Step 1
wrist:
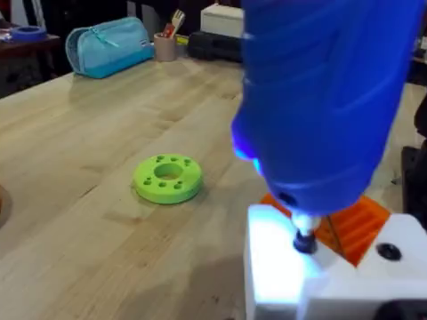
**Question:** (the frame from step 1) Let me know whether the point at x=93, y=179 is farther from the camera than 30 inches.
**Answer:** No.

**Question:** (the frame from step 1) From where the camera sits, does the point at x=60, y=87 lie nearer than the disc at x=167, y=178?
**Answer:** No.

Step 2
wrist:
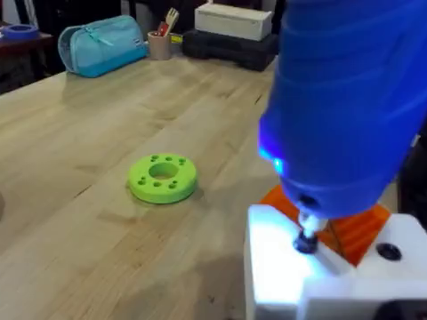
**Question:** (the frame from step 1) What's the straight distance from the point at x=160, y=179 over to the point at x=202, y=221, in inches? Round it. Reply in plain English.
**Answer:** Taking depth into account, the point at x=160, y=179 and the point at x=202, y=221 are 3 inches apart.

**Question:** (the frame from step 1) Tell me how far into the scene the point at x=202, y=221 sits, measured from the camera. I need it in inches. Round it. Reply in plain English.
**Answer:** The point at x=202, y=221 appears at a camera distance of 15 inches.

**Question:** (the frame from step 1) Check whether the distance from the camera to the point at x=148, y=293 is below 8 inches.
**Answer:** No.

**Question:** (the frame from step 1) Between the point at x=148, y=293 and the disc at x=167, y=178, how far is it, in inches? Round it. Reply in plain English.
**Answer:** The actual distance between the disc at x=167, y=178 and the point at x=148, y=293 is close to 7 inches.

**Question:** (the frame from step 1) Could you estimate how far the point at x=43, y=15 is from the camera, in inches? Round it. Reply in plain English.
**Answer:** The depth of the point at x=43, y=15 is 88 inches.

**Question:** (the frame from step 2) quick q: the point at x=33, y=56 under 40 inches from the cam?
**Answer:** No.

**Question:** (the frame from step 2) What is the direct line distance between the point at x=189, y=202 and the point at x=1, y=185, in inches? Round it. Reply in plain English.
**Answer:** The straight-line distance between the point at x=189, y=202 and the point at x=1, y=185 is 9 inches.

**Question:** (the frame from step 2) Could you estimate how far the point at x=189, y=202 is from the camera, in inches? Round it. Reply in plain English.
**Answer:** The camera is separated from the point at x=189, y=202 by 17 inches.

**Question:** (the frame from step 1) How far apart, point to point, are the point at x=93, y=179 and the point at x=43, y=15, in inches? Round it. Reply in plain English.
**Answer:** Straight-line distance, the point at x=93, y=179 to the point at x=43, y=15: 89 inches.

